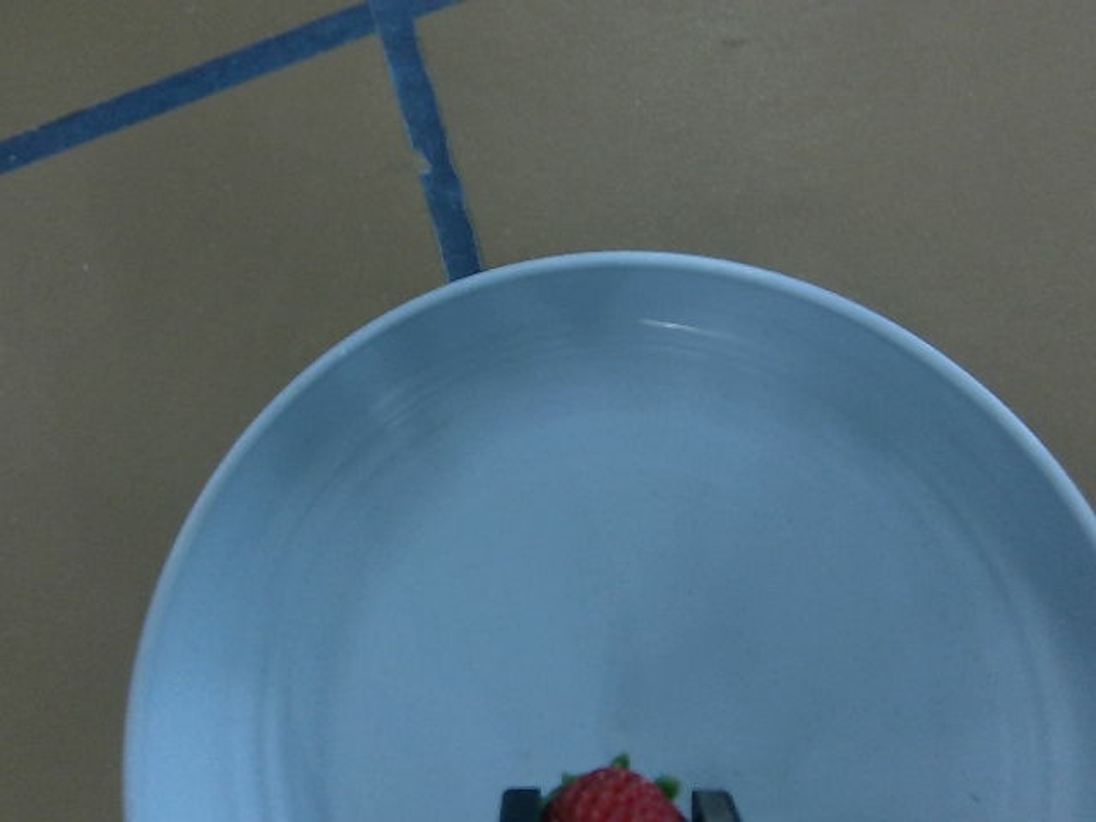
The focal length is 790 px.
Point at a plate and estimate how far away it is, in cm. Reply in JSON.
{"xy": [668, 509], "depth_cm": 17.6}
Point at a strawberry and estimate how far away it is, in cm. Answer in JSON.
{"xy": [607, 795], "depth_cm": 13.9}
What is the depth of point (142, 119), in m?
0.216
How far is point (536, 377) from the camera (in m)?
0.179
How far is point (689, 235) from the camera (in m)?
0.188
